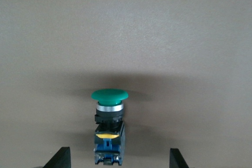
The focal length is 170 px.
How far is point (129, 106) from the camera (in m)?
0.20
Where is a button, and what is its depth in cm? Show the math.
Location: (109, 125)
Edges: (107, 165), (110, 89)
Span in the image = sqrt((110 - 107)^2 + (165 - 89)^2) = 76 px
True span: about 8.2 cm
Depth = focal length * true span / span in the image = 170 * 8.2 / 76 = 18.3 cm
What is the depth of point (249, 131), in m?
0.21
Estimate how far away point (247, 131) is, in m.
0.21
